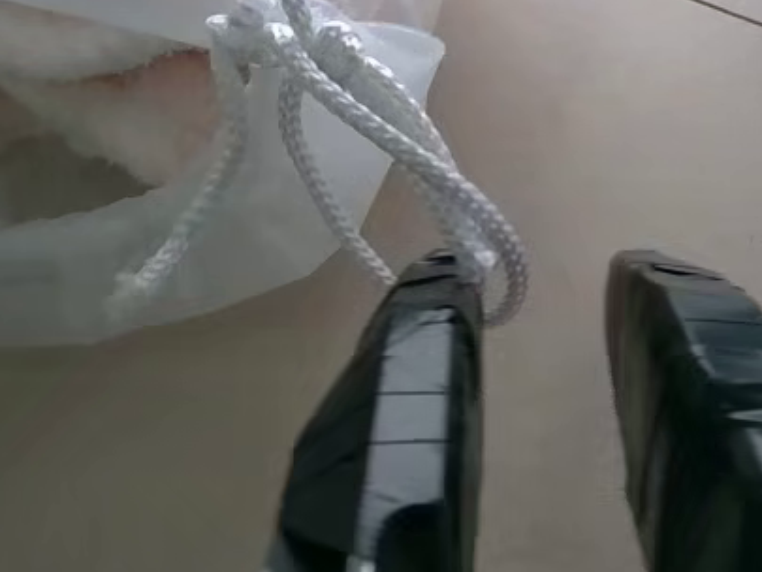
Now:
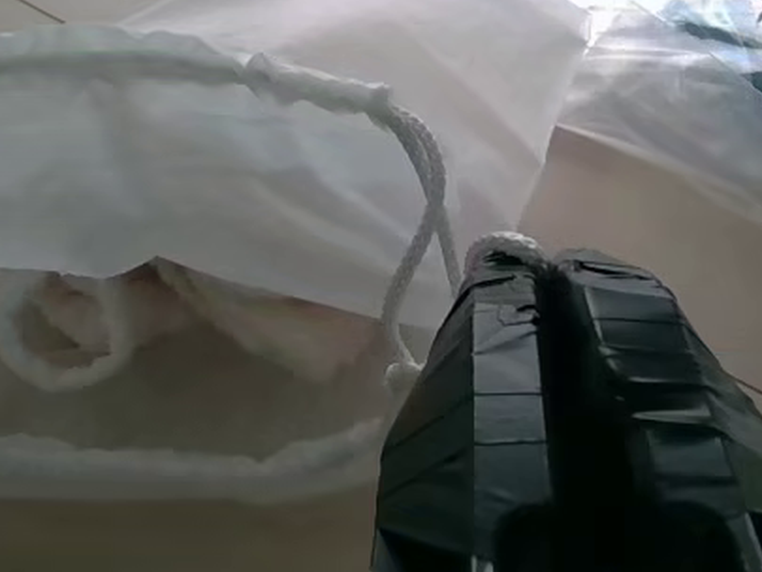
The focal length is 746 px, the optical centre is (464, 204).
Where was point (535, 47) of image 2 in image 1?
out of view
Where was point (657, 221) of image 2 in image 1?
out of view
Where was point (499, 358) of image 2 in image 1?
on the gripper
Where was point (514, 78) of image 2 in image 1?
out of view
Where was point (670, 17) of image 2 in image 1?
out of view
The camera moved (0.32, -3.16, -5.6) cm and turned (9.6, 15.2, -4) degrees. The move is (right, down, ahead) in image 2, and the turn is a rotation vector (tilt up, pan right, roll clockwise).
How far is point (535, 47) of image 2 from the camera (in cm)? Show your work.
Same point in image 1: out of view, so can't triangulate
Depth ≈ 25.0 cm
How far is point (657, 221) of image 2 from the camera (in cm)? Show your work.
Same point in image 1: out of view, so can't triangulate
Depth ≈ 29.0 cm
